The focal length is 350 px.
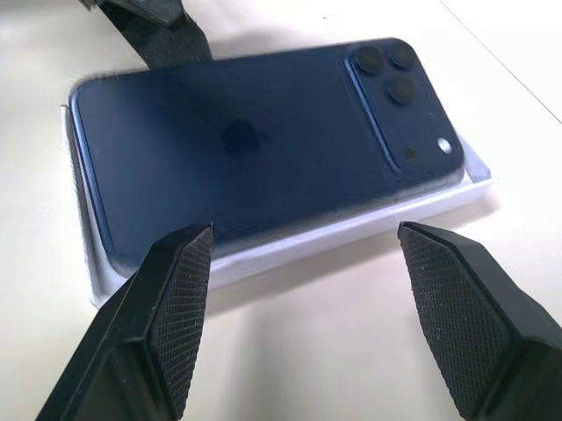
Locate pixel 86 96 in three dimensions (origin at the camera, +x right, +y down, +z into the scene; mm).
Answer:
(-71, -42, 128)

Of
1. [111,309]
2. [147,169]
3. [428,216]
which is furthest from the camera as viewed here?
[428,216]

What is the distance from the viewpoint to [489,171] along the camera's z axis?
0.19 meters

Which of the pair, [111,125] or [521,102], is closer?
[111,125]

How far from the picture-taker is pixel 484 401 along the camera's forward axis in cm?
6.3

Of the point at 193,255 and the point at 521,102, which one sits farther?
the point at 521,102

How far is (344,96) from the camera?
0.15 meters

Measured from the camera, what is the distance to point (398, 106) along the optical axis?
0.16 meters

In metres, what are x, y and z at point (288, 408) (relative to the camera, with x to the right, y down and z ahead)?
(0.004, 0.071, 0.123)

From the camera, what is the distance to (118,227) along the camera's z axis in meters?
0.11

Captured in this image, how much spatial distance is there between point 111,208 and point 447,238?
0.10 meters

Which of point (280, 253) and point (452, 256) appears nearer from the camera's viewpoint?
point (452, 256)

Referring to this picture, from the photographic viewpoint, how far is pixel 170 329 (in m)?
0.06

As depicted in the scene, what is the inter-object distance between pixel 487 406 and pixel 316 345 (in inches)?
3.09

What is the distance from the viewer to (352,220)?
140 millimetres

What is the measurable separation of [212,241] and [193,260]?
0.056 ft

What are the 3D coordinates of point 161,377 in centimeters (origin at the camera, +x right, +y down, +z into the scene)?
(-2.0, 2.9, 6.0)

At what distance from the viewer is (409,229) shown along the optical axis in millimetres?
95

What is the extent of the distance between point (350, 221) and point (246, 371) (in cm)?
7.0

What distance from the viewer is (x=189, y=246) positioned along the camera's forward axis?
0.255 feet

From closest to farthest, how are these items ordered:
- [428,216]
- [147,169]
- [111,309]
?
[111,309] < [147,169] < [428,216]

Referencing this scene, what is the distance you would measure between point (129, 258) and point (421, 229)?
87 millimetres
